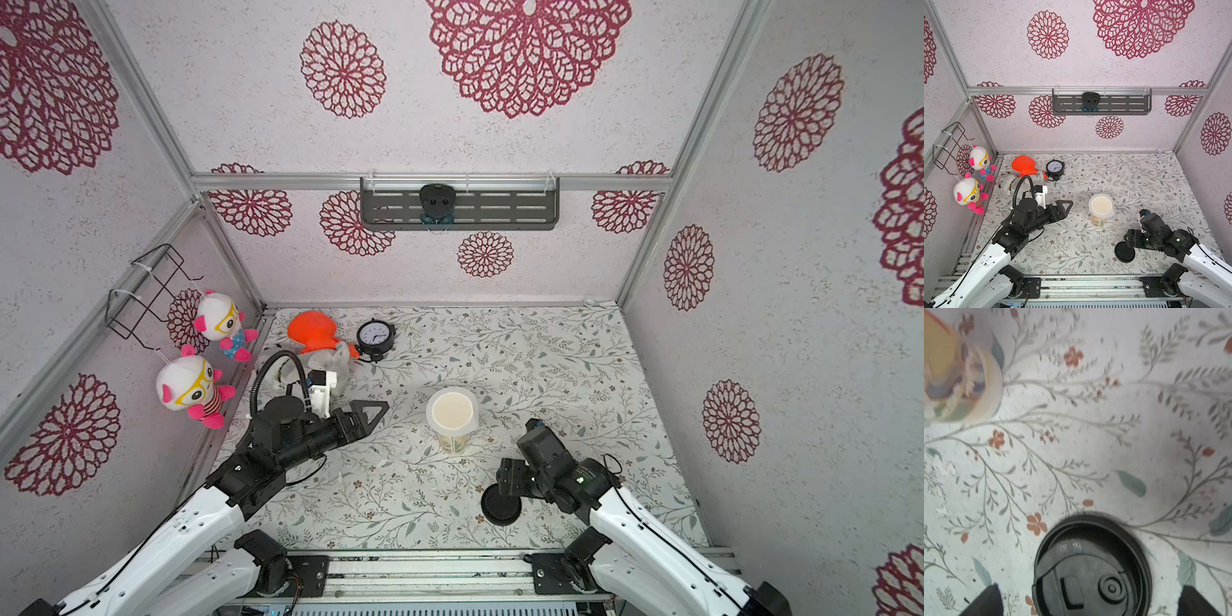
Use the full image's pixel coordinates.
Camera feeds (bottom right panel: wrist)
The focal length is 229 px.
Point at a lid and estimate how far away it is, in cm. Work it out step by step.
Location: (1091, 582)
Edges: (1034, 574), (1151, 586)
Size in pixels = sqrt((1151 - 1034)^2 + (586 - 574)^2) = 118 px
True size ≈ 8.4 cm
Distance = focal length * true size / size in pixels = 229 * 8.4 / 118 = 16.3 cm
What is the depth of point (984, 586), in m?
0.209
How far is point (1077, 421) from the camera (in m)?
0.170
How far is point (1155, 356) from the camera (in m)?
0.150
